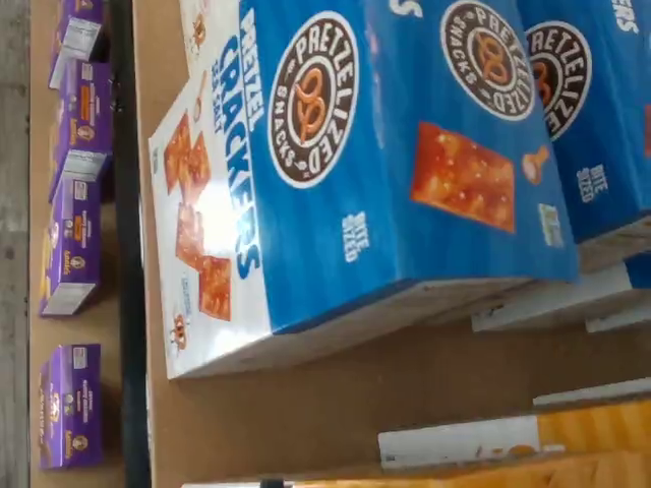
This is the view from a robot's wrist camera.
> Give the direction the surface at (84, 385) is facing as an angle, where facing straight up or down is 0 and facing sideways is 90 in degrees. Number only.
1
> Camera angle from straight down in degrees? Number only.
35
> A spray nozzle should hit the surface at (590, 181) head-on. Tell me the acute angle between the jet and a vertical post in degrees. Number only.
90
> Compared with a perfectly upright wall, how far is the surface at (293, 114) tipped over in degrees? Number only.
5
